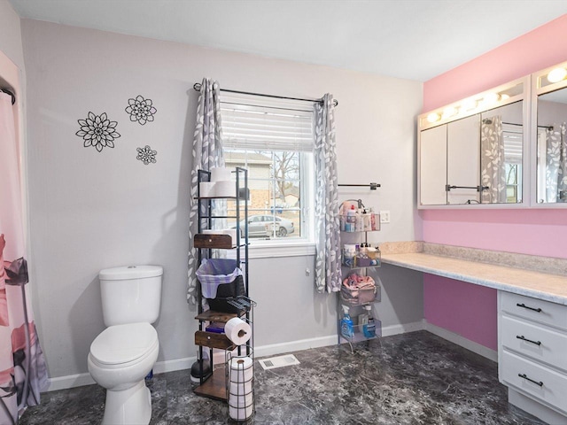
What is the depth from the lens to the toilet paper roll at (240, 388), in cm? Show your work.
Edge pixels: (229, 388), (252, 387)
Physical size across the line of sight ~ 13.1 cm
Apparent size = sqrt((252 - 229)**2 + (388 - 387)**2) = 23 px
Focal length ~ 320 px
Distance = focal length * physical size / apparent size = 320 * 13.1 / 23 = 182.3 cm
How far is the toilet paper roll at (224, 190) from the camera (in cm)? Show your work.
Edge pixels: (214, 188), (235, 188)
Physical size across the line of sight ~ 14.1 cm
Apparent size = 235 - 214 = 21 px
Distance = focal length * physical size / apparent size = 320 * 14.1 / 21 = 214.9 cm
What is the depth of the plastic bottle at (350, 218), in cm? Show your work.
Edge pixels: (351, 204), (349, 232)
Physical size across the line of sight ~ 22.9 cm
Apparent size = sqrt((351 - 349)**2 + (232 - 204)**2) = 28 px
Distance = focal length * physical size / apparent size = 320 * 22.9 / 28 = 261.7 cm
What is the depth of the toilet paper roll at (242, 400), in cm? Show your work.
Edge pixels: (228, 402), (253, 400)
Physical size across the line of sight ~ 14.0 cm
Apparent size = sqrt((253 - 228)**2 + (402 - 400)**2) = 25 px
Distance = focal length * physical size / apparent size = 320 * 14.0 / 25 = 179.2 cm
